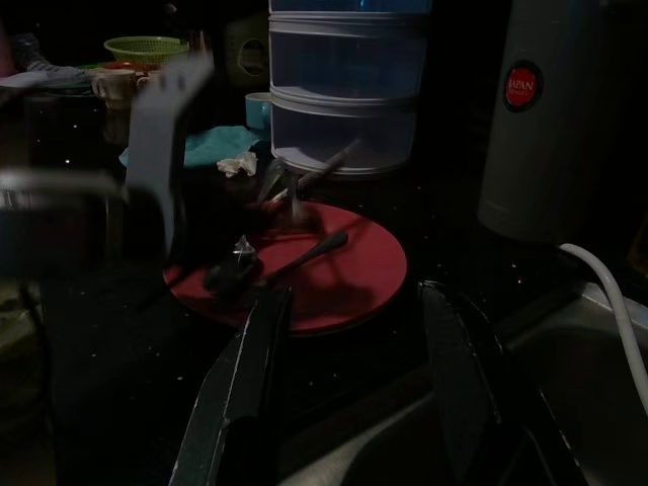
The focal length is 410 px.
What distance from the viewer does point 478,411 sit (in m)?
0.071

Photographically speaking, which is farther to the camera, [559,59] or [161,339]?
[559,59]

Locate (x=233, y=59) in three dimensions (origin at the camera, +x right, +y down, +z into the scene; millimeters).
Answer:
(-176, -346, 787)

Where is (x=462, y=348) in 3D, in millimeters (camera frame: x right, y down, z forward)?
(28, 22, 82)

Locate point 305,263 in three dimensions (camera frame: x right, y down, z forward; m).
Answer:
(-0.017, 0.024, 0.375)

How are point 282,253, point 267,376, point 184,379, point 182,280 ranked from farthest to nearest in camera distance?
1. point 282,253
2. point 182,280
3. point 184,379
4. point 267,376

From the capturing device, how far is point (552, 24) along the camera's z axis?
0.357 m

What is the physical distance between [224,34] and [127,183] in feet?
2.080

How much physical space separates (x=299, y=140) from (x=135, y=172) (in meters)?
0.418

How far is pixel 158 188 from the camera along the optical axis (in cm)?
22.9

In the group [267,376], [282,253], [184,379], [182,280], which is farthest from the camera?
[282,253]

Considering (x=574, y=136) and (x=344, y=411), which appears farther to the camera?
(x=574, y=136)

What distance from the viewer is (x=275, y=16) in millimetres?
562

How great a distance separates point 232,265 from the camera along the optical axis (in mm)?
344

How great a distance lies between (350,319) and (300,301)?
0.050m

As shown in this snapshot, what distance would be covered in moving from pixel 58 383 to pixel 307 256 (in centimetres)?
21.0

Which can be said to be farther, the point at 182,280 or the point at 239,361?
the point at 182,280

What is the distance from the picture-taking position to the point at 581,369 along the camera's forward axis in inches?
15.07

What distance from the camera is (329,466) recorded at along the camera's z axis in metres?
0.252

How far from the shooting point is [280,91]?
23.94 inches

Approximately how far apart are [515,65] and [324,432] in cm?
36.8

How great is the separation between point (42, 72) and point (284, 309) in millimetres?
1537

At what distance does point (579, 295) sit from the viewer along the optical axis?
41.6 cm
